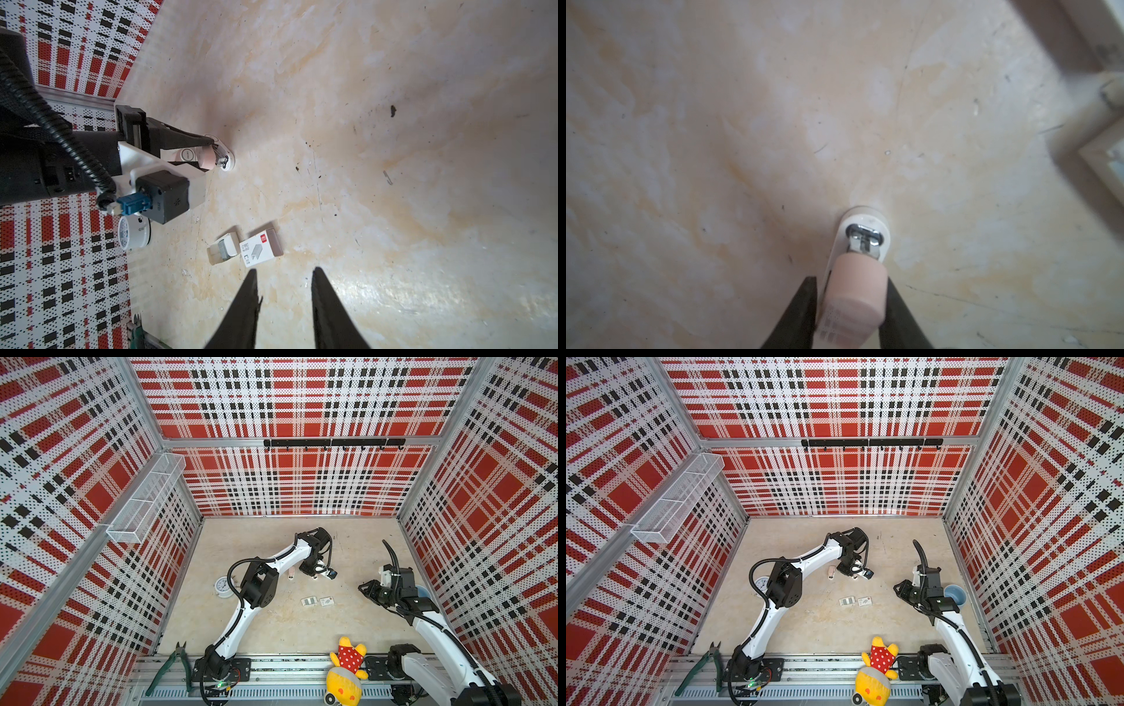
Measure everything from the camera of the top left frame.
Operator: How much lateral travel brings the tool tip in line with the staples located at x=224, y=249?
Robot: 8.6 cm to the left
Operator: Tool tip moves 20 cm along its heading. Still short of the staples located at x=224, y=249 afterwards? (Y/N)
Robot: N
